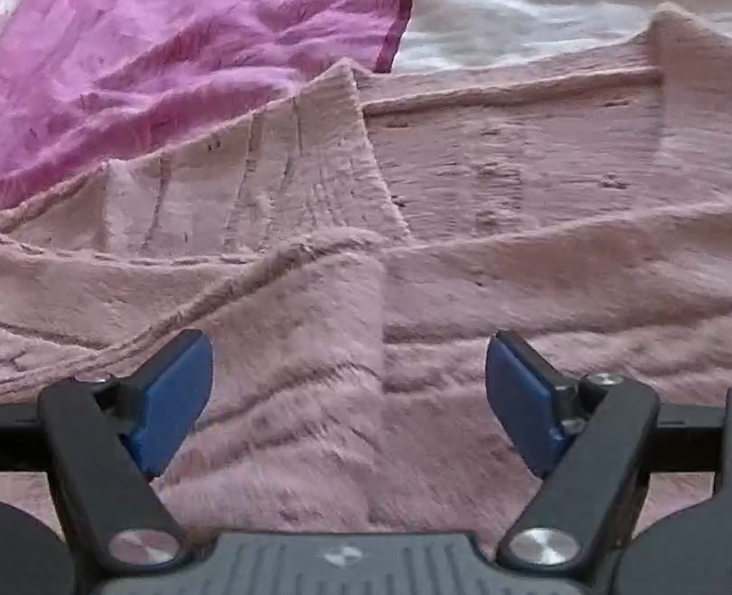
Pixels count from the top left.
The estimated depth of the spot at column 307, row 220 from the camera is 26.8 centimeters.
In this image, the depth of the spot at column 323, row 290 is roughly 21.4 centimeters.
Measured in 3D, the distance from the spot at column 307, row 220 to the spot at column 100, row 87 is 22.9 centimeters.
